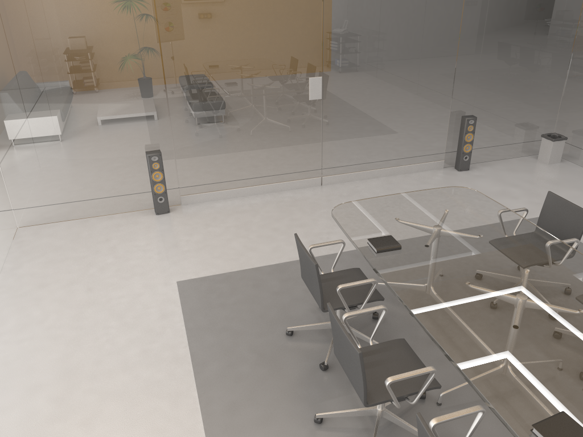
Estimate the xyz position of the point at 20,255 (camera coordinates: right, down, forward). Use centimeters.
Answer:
(-261, 36, 485)

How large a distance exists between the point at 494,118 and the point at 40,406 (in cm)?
597

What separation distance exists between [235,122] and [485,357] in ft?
12.7

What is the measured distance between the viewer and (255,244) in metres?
4.96

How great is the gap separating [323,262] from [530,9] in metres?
4.12

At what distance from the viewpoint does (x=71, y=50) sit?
15.8 ft

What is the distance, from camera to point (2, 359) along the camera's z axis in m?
3.57

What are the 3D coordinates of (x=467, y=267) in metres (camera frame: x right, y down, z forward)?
(1.11, 0.31, 3.19)

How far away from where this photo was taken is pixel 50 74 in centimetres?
483

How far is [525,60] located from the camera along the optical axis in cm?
634

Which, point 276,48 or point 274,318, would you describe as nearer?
point 274,318

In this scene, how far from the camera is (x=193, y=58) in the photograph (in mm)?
5149

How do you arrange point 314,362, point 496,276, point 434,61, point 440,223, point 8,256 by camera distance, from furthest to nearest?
point 434,61, point 8,256, point 440,223, point 314,362, point 496,276

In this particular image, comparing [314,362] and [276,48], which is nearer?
[314,362]

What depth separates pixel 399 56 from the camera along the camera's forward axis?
228 inches

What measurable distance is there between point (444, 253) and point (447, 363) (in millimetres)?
765

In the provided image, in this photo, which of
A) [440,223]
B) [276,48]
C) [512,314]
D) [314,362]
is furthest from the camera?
[276,48]

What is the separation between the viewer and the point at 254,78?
5.42 metres

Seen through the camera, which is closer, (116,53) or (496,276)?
(496,276)

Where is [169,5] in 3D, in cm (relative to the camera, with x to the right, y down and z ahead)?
(-118, -206, 487)

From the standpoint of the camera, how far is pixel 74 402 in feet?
10.5

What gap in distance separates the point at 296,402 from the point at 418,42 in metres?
4.36

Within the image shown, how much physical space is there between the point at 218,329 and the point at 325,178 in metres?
2.90
